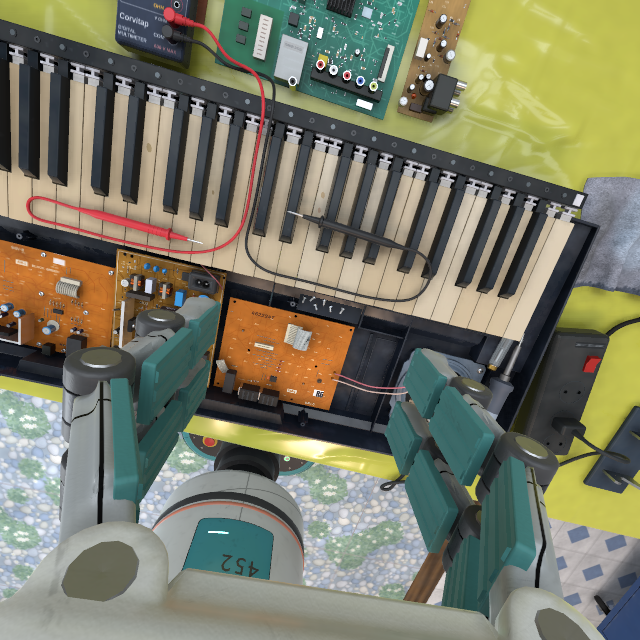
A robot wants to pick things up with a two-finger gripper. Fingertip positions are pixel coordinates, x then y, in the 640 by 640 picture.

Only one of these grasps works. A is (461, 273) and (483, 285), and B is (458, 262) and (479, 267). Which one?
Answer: B

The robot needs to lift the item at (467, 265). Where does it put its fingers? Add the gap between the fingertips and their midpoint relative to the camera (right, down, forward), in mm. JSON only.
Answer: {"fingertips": [[458, 255], [482, 266]], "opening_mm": 30, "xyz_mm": [163, -64, 378]}

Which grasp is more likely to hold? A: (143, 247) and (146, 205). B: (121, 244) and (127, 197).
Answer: A

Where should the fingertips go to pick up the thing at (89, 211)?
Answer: [[117, 234], [119, 203]]

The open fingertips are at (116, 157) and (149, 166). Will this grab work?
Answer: Yes

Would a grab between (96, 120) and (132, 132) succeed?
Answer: No

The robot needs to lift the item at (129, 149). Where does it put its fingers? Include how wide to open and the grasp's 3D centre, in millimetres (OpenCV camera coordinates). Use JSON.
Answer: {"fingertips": [[116, 146], [151, 156]], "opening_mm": 33, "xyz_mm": [-179, -162, 334]}

